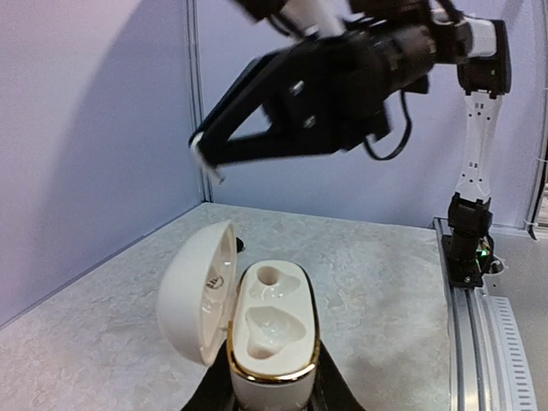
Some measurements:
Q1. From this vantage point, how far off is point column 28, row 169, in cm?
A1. Around 44.1 centimeters

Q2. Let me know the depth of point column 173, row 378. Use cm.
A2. Around 32.1 centimeters

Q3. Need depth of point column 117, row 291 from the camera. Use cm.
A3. Around 50.0 centimeters

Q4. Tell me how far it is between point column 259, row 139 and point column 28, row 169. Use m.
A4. Around 0.552 meters

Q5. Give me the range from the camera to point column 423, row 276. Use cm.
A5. Around 49.4 centimeters

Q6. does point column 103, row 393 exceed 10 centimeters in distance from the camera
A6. Yes

